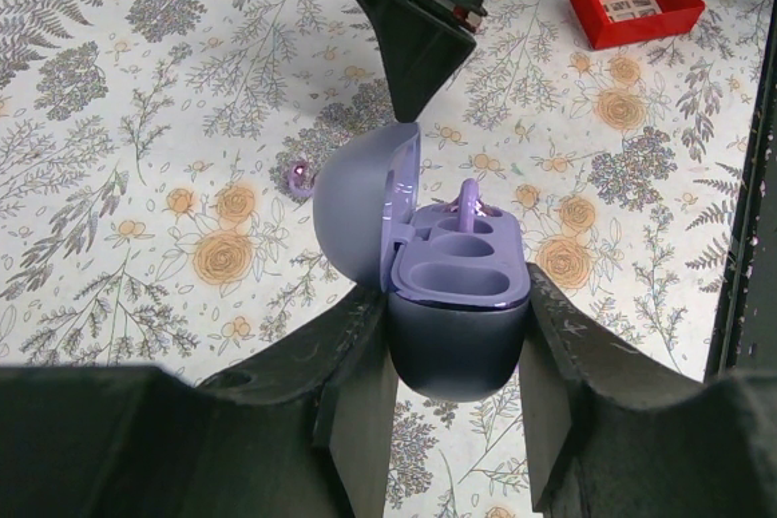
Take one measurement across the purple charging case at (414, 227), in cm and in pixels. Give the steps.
Actual size ≈ 5.9 cm
Opposite edges: (359, 137), (507, 378)
Apparent size = √((507 − 359)² + (378 − 137)²) = 283 px
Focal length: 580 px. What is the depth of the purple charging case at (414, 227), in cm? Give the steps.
Distance from the camera = focal length × actual size / apparent size = 580 × 5.9 / 283 = 12.1 cm
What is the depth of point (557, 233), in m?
0.423
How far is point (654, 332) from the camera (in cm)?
39.6
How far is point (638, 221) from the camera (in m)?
0.432
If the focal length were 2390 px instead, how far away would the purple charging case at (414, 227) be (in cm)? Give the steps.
Distance from the camera = focal length × actual size / apparent size = 2390 × 5.9 / 283 = 49.8 cm
